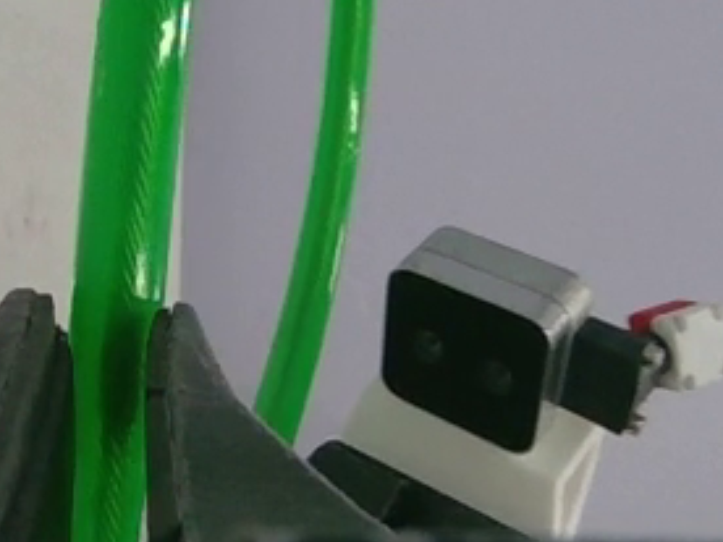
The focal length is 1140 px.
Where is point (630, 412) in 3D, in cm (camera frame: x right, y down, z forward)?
(5.9, 3.1, 27.5)

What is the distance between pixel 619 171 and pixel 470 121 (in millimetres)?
106

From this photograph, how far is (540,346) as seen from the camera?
263mm

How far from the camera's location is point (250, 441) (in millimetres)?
95

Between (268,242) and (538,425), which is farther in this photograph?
(268,242)

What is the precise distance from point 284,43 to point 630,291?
0.987 ft

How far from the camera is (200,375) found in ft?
0.364

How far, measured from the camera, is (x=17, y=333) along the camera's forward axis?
0.120 meters

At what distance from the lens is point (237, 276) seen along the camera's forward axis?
0.855 m

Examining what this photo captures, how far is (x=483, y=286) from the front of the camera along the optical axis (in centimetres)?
26.8

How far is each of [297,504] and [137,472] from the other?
13 millimetres

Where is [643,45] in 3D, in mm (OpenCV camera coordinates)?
(190, -157, 822)

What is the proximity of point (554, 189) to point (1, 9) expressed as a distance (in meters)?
0.445

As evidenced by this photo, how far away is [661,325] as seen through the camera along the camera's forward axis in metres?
0.281

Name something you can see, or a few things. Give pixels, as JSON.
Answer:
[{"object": "green cable", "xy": [153, 19]}]

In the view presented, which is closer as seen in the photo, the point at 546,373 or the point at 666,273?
the point at 546,373

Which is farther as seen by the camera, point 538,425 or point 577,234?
point 577,234

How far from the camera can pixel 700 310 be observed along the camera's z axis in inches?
11.25
